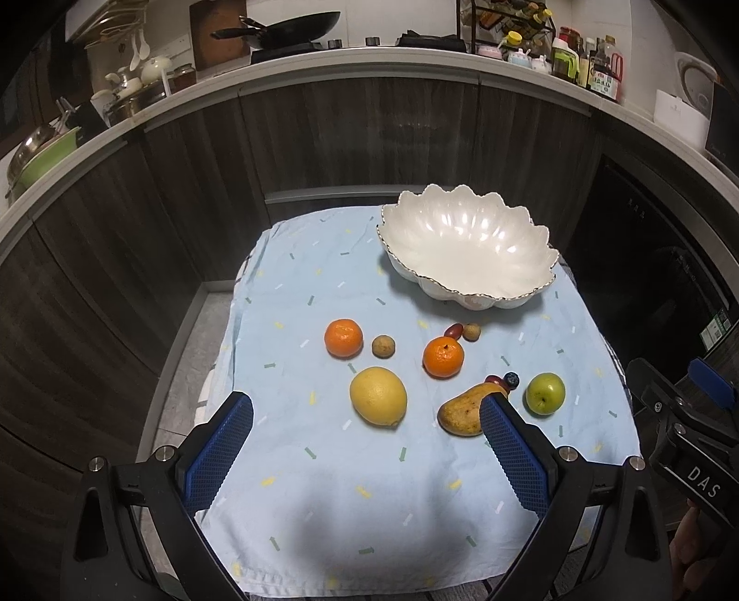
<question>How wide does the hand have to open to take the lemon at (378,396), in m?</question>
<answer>Roughly 0.063 m.</answer>
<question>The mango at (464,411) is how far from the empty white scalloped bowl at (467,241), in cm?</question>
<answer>Roughly 32.2 cm.</answer>
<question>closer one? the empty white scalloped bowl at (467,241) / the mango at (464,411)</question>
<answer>The mango.</answer>
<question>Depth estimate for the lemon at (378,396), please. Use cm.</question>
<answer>Roughly 25.7 cm.</answer>
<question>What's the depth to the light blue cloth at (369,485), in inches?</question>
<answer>Roughly 9.5 in.</answer>
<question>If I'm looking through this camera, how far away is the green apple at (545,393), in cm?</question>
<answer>Roughly 25.2 cm.</answer>
